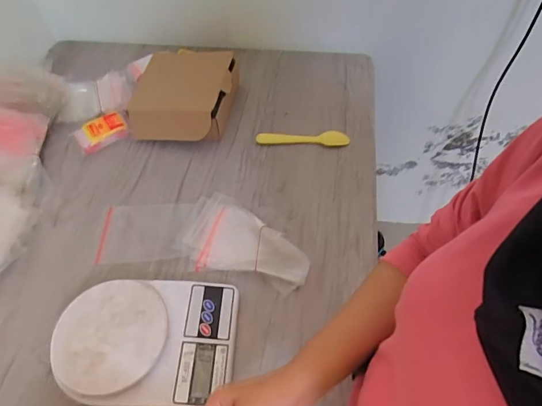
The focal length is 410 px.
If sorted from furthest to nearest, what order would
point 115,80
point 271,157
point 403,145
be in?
point 403,145 > point 115,80 > point 271,157

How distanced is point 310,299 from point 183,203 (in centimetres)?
24.5

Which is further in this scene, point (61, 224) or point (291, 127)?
point (291, 127)

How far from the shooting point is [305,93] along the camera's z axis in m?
0.767

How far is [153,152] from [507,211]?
0.581 meters

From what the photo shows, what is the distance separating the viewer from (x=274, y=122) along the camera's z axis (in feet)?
2.422

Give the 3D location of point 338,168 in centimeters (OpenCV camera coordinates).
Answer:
(10.9, -5.6, 65.9)

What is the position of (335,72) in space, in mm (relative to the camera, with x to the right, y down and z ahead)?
(127, -257, 799)

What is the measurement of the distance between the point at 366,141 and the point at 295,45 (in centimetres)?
27.1

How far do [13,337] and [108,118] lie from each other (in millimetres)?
373

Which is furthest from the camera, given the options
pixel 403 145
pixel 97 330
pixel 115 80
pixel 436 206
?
pixel 436 206

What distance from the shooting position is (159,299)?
504 mm

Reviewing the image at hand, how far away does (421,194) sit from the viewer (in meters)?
1.229

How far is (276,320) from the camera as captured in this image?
516 mm

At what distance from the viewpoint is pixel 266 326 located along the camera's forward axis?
51.3 cm

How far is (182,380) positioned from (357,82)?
60.8cm

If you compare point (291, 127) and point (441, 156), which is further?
point (441, 156)

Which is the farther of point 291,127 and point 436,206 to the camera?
point 436,206

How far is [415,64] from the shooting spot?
901 millimetres

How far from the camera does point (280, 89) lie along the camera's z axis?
29.71 inches

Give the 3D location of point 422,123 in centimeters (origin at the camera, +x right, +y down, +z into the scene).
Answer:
(37.7, -19.8, 101.1)

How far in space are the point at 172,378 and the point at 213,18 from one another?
68.9cm

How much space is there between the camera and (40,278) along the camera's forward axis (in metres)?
0.559
